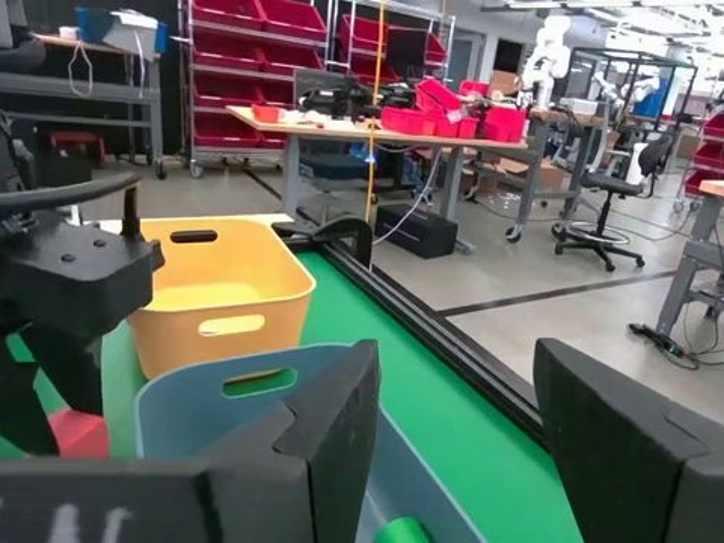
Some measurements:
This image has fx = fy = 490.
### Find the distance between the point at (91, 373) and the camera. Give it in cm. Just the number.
28.3

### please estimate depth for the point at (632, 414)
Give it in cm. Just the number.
6.5

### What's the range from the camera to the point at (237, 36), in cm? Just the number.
356.2

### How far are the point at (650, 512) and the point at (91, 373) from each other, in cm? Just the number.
29.3

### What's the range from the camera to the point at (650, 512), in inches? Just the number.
2.3

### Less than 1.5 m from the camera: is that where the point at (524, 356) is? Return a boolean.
False

